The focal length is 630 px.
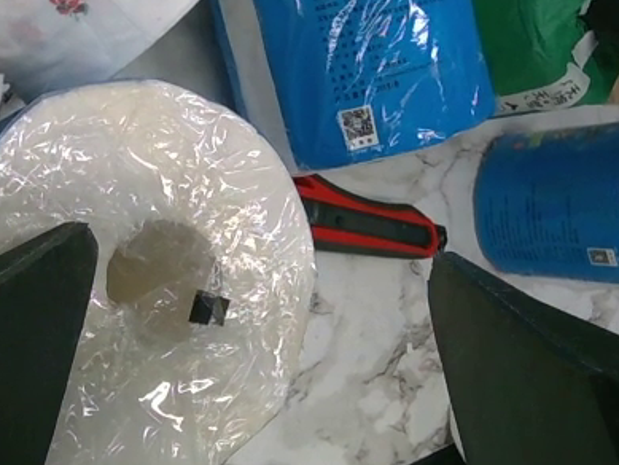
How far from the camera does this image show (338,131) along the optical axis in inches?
9.42

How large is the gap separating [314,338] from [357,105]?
15.4cm

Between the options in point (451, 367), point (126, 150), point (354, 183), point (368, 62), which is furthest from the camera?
point (354, 183)

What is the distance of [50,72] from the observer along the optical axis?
0.176 meters

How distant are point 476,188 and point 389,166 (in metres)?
0.095

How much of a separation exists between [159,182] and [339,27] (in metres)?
0.105

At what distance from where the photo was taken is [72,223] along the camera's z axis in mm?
147

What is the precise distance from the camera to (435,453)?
0.430 meters

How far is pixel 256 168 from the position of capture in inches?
7.26

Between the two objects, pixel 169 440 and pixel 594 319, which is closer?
pixel 169 440

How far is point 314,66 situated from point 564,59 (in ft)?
0.429

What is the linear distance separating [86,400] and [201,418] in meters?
0.034

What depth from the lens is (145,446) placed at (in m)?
0.161

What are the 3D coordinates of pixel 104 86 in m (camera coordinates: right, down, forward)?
(-0.052, -0.037, 0.154)

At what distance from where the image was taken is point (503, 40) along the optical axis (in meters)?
0.291

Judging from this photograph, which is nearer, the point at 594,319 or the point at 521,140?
the point at 521,140

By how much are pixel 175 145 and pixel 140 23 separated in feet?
0.132

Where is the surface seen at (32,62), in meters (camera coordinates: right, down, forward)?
(-0.081, -0.049, 0.173)

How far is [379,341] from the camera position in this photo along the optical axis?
1.263ft

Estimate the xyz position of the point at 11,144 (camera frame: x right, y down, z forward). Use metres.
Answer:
(-0.068, -0.020, 0.138)

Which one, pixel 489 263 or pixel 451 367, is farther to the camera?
pixel 489 263

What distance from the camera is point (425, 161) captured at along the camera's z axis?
0.413 m

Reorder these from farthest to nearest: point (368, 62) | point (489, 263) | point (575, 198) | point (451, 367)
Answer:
point (489, 263), point (575, 198), point (368, 62), point (451, 367)
